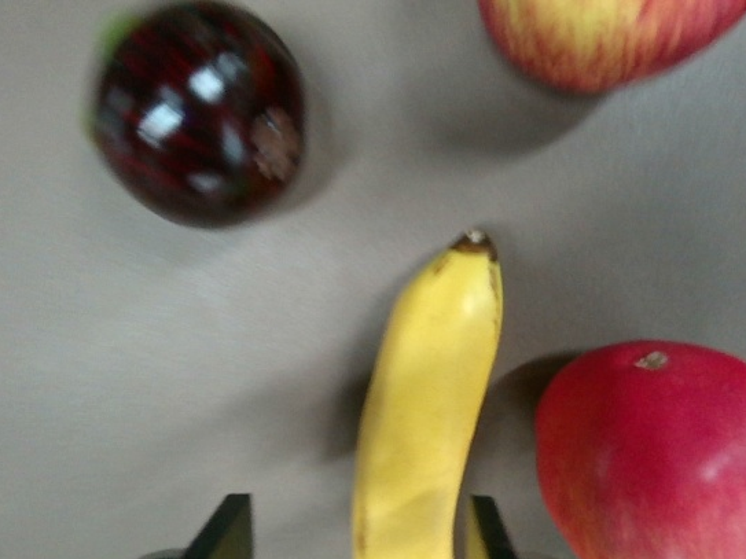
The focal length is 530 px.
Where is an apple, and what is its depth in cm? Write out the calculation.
Pixel: (198, 111)
Edge pixels: (91, 113), (304, 113)
Size in pixels = 304 − 91 = 213 px
Real size ≈ 5.5 cm
Depth = focal length × real size / size in pixels = 530 × 5.5 / 213 = 13.7 cm
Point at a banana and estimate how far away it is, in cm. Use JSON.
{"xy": [422, 455], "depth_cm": 16.6}
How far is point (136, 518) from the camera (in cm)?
21.4
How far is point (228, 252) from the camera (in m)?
0.19
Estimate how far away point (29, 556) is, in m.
0.22
